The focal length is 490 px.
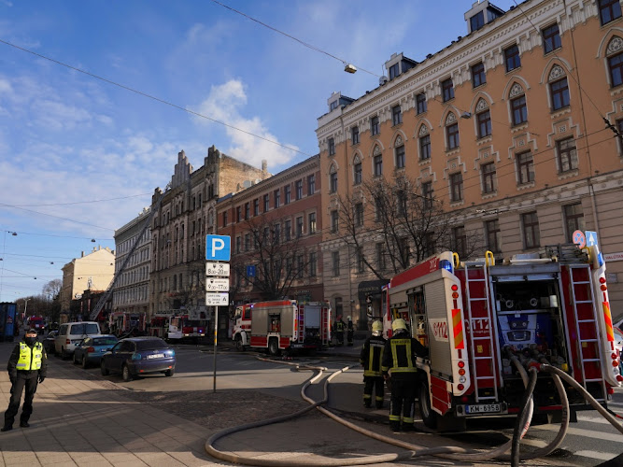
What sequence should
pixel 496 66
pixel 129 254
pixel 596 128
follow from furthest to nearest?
pixel 129 254 → pixel 496 66 → pixel 596 128

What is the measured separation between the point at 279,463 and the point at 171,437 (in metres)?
2.57

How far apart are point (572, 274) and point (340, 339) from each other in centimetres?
2442

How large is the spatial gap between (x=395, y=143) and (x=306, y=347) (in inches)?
655

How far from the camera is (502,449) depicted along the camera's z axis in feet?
20.4

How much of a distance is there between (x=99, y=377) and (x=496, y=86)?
82.3ft

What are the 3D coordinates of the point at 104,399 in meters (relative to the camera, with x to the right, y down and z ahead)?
(-5.12, 4.10, 11.88)

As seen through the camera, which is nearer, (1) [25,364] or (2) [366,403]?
(1) [25,364]

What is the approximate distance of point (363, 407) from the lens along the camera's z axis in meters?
10.5

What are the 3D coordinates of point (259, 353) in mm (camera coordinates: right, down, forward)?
(-3062, 7004, 28331)

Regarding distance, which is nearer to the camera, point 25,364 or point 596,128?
point 25,364

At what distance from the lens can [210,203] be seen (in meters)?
60.3

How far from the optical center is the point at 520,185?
2653cm

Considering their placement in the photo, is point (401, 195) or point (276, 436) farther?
point (401, 195)

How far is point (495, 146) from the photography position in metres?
27.9

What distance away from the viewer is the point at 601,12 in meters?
23.6

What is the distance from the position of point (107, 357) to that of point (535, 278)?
1517cm

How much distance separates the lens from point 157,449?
23.0ft

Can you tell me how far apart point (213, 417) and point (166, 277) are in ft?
210

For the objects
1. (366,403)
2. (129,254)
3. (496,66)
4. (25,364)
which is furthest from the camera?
(129,254)

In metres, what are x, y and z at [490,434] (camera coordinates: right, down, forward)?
(2.88, 3.24, 7.92)

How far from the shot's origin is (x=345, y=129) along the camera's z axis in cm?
3915

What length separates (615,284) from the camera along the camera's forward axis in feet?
72.6
